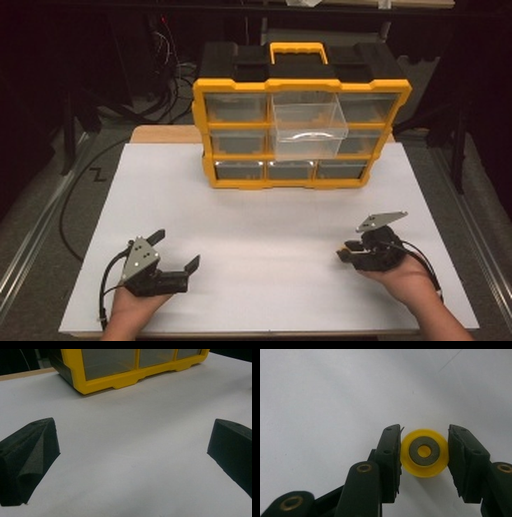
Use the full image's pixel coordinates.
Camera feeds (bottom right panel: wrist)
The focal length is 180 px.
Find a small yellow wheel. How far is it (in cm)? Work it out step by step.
Location: (425, 452)
Endpoints: (424, 429), (424, 476)
Size in the image = 476 − 429 = 47 px
Physical size ≈ 2.4 cm
Distance = focal length × physical size / size in the image = 180 × 2.4 / 47 = 9.2 cm
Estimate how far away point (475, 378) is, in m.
0.150
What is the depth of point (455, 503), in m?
0.123
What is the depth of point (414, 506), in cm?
12.5
